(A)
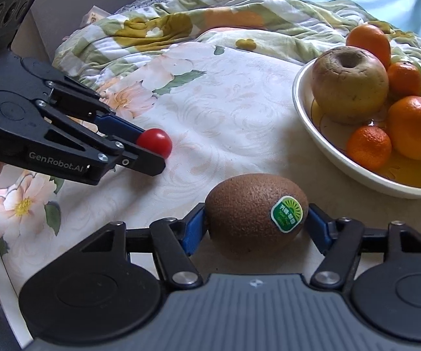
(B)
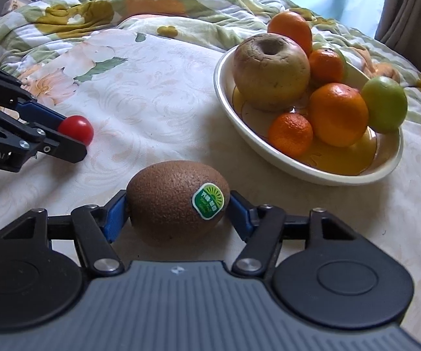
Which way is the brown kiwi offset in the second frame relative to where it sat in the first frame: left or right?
Left
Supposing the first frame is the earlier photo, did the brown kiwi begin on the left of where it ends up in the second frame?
No
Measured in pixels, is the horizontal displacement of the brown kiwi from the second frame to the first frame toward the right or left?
Right
